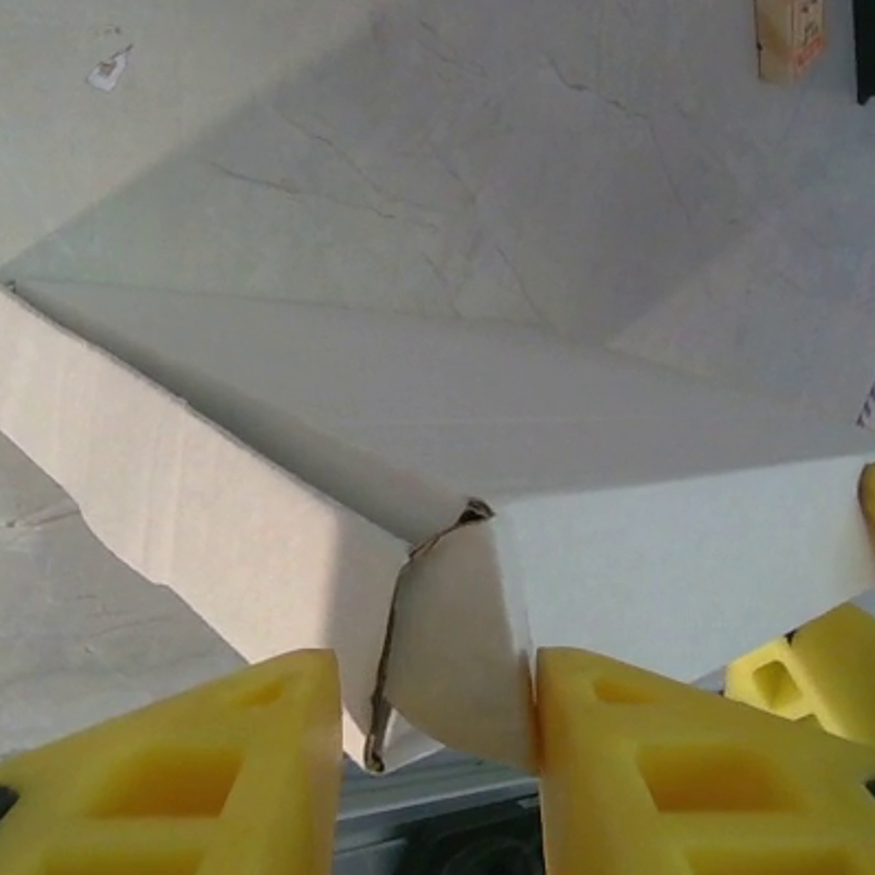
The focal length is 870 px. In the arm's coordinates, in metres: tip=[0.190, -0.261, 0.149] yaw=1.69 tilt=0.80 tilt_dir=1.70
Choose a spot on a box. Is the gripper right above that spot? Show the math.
Box: pixel (423, 497)
Spot straight below the gripper: (372, 649)
Gap right in the picture ≈ 0.012 m
Gap up in the picture ≈ 0.014 m
Picture right, in the arm's axes = (cos(yaw), sin(yaw)) = (cos(1.69), sin(1.69)) = (-0.119, 0.993)
Picture up, in the arm's axes = (-sin(yaw), cos(yaw)) = (-0.993, -0.119)
Move = gap right × picture right + gap up × picture up = 0.012 × (-0.119, 0.993) + 0.014 × (-0.993, -0.119) = (-0.015, 0.010) m
New position = tip + move = (0.190, -0.261) + (-0.015, 0.010) = (0.175, -0.251) m
Length of the move = √((-0.015)² + 0.010²) = 0.018 m
Lined up (within 0.02 m)? 0.018 < 0.02, so yes
